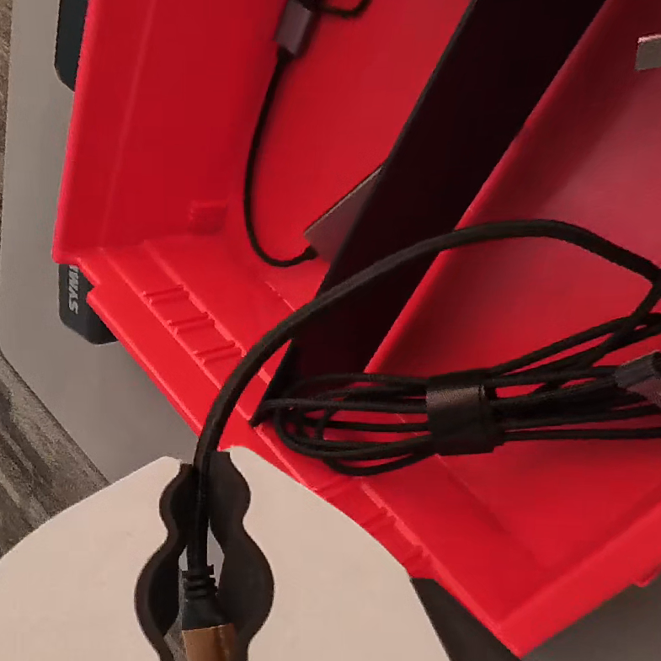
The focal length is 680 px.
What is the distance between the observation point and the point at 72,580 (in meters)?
0.083

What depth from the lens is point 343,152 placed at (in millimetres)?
359

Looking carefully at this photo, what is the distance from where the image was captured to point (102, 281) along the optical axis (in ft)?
1.154

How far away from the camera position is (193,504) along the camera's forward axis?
11.7 centimetres
